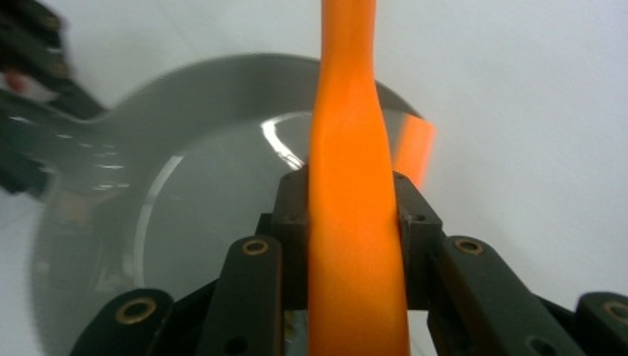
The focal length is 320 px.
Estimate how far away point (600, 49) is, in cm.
19.0
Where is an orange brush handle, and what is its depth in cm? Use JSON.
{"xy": [359, 315], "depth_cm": 7.1}
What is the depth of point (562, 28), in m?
0.199
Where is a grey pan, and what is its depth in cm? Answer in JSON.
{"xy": [169, 168], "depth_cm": 18.3}
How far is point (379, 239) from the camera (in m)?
0.079
